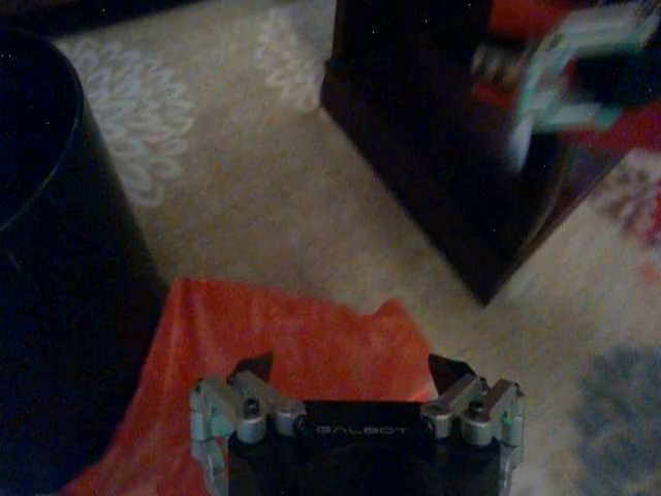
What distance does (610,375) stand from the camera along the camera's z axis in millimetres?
488

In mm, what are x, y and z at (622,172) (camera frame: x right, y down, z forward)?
(607, -125, 704)

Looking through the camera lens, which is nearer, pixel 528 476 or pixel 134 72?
pixel 528 476

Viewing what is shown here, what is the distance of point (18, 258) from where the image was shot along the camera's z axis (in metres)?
0.20

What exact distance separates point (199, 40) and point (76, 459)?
0.67 meters

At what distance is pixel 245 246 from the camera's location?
518mm

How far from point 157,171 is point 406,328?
1.495 feet

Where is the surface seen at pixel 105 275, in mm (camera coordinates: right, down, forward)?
(-191, 15, 279)

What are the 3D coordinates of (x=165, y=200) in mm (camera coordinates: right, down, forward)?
(-275, -61, 546)

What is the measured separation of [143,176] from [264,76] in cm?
30.1

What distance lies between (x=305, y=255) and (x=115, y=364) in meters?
0.27

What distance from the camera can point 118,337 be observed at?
31.0cm

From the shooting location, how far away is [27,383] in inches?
9.77

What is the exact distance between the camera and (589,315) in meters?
0.53

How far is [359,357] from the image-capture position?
1.339ft

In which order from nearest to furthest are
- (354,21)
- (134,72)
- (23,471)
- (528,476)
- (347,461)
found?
(347,461) < (23,471) < (528,476) < (354,21) < (134,72)

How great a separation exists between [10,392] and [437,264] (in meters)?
0.50

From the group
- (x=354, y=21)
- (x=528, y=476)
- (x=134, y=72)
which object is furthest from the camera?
(x=134, y=72)

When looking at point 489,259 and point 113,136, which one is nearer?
point 489,259

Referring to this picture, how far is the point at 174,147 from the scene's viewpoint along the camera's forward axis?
1.985 ft

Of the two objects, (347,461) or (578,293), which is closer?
(347,461)

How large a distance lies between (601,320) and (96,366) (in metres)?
0.68

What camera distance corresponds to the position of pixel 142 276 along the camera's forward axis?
34.3 centimetres
